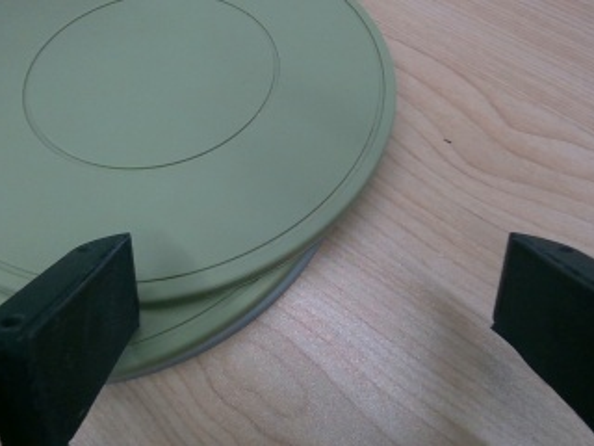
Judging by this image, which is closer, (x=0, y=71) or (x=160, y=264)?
(x=160, y=264)

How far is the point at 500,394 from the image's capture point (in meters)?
0.105

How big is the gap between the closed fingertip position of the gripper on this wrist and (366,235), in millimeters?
21

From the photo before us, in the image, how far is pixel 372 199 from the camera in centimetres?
13.0

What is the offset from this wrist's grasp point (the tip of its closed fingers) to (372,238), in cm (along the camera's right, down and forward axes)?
(1.8, -0.2, 1.1)

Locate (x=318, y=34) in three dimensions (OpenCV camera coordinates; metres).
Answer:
(0.007, -0.066, 0.140)

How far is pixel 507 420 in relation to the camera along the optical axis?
0.102 metres

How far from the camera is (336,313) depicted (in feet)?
0.371

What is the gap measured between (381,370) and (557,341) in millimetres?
45

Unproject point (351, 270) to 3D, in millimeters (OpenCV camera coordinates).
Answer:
(16, 14, 119)

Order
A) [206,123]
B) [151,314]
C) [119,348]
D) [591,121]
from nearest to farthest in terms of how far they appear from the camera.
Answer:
[119,348], [151,314], [206,123], [591,121]

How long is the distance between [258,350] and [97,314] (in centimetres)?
5.0

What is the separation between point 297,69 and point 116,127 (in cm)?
6.1

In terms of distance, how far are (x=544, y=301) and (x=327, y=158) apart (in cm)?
6.6

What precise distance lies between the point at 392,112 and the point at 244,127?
4.5cm

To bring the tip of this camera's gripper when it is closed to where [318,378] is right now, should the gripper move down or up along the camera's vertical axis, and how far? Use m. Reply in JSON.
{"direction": "down", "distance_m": 0.034}

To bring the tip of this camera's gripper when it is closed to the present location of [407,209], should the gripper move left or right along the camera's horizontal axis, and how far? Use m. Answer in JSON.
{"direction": "right", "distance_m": 0.030}

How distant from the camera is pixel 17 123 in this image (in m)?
0.120

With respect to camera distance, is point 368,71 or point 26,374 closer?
point 26,374

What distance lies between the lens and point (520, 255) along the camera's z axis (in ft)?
0.264

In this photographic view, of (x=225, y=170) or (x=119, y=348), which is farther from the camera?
(x=225, y=170)

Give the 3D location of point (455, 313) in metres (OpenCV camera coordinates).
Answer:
(0.044, 0.025, 0.114)

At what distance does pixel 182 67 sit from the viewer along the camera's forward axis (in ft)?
0.434

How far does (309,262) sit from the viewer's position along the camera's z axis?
120mm

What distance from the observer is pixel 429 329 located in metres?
0.112

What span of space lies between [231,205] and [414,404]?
0.232 feet

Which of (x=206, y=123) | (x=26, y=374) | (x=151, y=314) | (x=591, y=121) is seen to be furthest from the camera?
(x=591, y=121)
